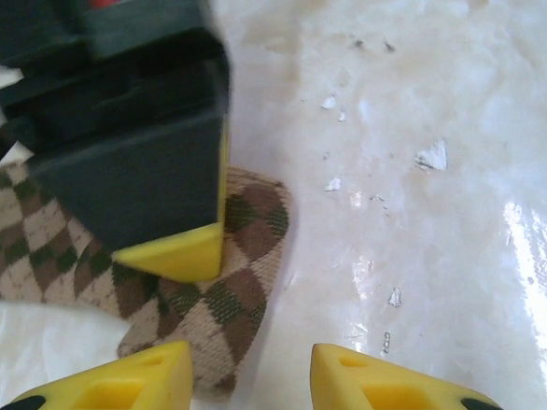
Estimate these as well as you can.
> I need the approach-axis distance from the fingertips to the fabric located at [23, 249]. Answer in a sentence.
The fingertips would draw level with the fabric located at [23, 249] after a forward move of 9.0 centimetres.
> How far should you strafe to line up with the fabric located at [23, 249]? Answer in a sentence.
The side-to-side move that centers the gripper on the fabric located at [23, 249] is 11.5 centimetres left.
